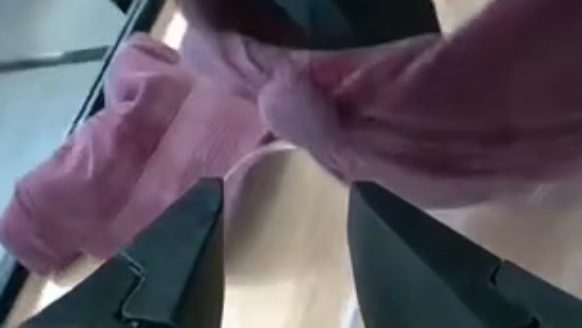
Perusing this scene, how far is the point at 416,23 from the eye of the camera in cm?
13.0

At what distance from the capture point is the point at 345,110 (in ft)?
0.421

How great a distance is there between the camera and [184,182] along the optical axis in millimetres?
372

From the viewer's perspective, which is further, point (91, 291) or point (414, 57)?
point (414, 57)

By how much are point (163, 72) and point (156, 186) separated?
0.327ft

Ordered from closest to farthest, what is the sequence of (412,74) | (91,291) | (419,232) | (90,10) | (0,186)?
1. (91,291)
2. (419,232)
3. (412,74)
4. (0,186)
5. (90,10)

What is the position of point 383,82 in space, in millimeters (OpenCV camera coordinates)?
(18, -17, 124)

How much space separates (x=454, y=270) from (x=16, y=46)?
315.4 centimetres

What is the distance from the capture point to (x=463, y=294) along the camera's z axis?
6.9cm

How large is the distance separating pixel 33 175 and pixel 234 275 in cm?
16.3

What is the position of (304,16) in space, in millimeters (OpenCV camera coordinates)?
(3, -31, 129)

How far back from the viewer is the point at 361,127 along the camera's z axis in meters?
0.129

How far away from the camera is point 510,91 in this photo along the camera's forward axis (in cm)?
12.6

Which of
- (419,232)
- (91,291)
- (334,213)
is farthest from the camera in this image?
(334,213)

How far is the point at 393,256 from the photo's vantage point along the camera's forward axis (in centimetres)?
8.6

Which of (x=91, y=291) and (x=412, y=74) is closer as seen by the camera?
(x=91, y=291)

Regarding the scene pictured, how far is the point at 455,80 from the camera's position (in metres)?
0.124

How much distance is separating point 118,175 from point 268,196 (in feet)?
0.322

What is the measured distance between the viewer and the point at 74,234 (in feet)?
1.362

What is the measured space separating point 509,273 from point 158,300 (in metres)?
0.040

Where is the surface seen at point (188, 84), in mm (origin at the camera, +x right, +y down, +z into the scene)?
(-74, -57, 436)
